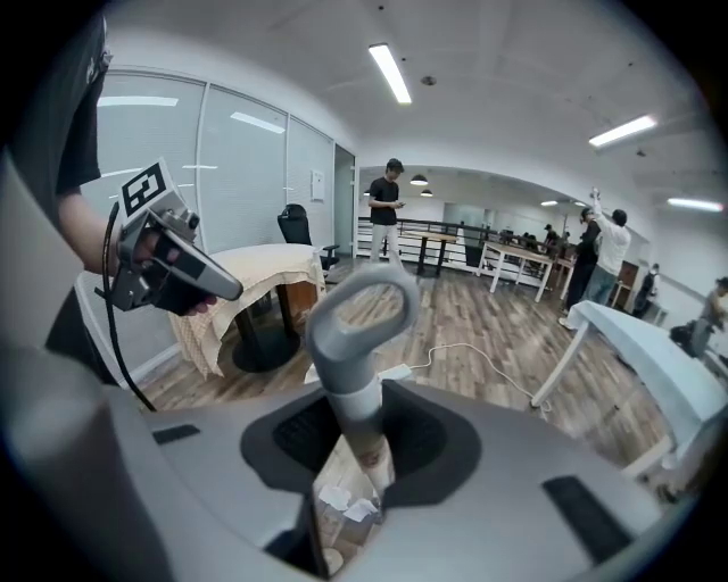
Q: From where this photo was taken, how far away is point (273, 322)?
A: around 1.59 m
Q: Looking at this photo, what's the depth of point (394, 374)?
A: around 1.08 m
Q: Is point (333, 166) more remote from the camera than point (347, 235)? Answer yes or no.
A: no
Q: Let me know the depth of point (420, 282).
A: around 2.73 m
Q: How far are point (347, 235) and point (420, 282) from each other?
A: around 2.11 m
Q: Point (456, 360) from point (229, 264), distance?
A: around 1.67 m
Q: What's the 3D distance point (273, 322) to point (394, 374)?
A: around 1.25 m
